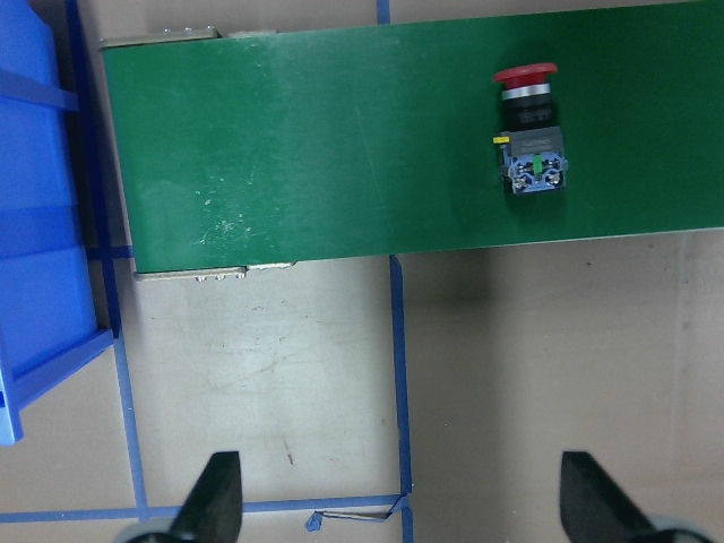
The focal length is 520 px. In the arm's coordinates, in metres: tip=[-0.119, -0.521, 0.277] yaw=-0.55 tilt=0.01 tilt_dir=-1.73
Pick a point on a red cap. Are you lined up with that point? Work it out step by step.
Red cap: at (532, 74)
Spot straight below the gripper: (380, 300)
Offset right in the image ~ 0.097 m
Offset up in the image ~ 0.159 m
Image right, in the arm's axes = (cos(yaw), sin(yaw)) = (cos(-0.55), sin(-0.55)) = (0.853, -0.523)
Image up, in the arm's axes = (-sin(yaw), cos(yaw)) = (0.523, 0.853)
Move = offset right * image right + offset up * image up = 0.097 * (0.853, -0.523) + 0.159 * (0.523, 0.853) = (0.166, 0.085) m
Goal = tip + move = (-0.119, -0.521) + (0.166, 0.085) = (0.047, -0.436) m
Distance to move = sqrt(0.166**2 + 0.085**2) = 0.186 m
Lined up (within 0.02 m)? 0.186 >= 0.02, so no
